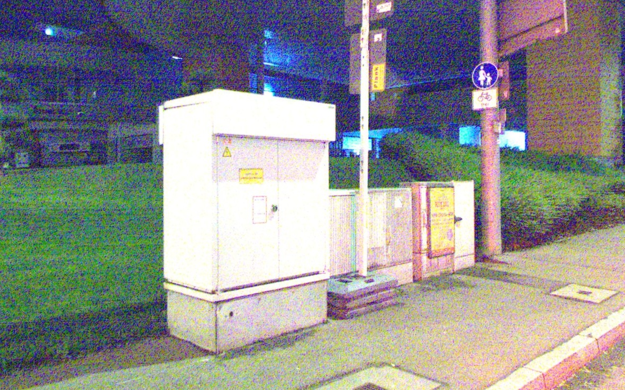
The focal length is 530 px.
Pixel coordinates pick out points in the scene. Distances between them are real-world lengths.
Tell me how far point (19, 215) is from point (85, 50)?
4641cm

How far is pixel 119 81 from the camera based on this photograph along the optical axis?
57538mm

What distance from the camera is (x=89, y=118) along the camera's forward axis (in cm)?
4781

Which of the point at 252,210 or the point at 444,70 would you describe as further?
the point at 444,70

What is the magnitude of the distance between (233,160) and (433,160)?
9.67 meters

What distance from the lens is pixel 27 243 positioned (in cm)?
567

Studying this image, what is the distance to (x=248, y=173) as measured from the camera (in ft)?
13.4

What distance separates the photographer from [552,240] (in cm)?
1020

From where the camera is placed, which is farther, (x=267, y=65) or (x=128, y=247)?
(x=267, y=65)

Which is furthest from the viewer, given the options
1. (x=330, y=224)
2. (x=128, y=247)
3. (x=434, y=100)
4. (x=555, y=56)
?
(x=434, y=100)

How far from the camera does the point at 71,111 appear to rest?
1847 inches

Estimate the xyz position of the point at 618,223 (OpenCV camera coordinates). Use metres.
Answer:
(7.48, 0.64, 13.57)

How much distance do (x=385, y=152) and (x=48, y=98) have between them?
128 feet

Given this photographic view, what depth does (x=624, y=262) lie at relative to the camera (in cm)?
797

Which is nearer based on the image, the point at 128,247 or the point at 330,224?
the point at 330,224

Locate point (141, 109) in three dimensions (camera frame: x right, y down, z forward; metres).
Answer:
(-17.14, -8.22, 51.11)

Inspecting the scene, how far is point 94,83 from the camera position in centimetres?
5826

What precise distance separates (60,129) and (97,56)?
19.7 metres

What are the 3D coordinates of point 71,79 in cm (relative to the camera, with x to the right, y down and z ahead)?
(-2253, -1036, 4704)

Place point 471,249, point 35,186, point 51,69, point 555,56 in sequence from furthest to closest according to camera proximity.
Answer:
point 51,69 > point 555,56 > point 35,186 > point 471,249

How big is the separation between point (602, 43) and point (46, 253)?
25.9 metres

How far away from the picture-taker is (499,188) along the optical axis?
971 centimetres

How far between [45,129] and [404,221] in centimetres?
6586
